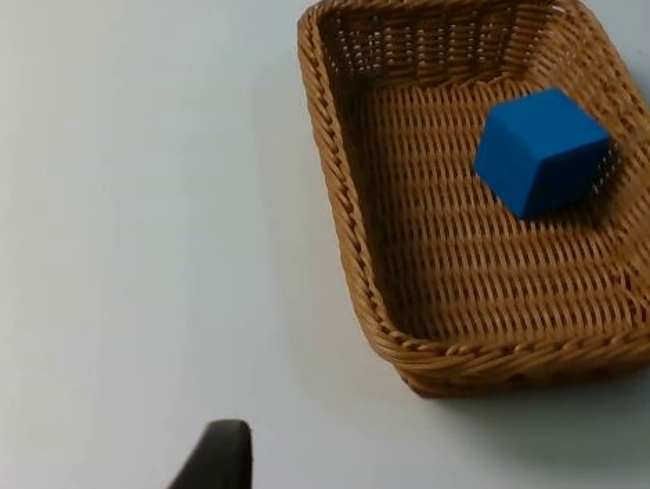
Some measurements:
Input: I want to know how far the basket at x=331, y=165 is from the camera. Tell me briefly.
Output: About 475 millimetres.
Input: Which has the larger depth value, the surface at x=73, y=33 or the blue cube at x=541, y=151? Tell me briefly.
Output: the surface at x=73, y=33
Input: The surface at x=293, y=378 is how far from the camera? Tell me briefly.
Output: 456 millimetres from the camera.
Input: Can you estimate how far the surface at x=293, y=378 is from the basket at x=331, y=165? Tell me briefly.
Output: Roughly 120 millimetres in a straight line.
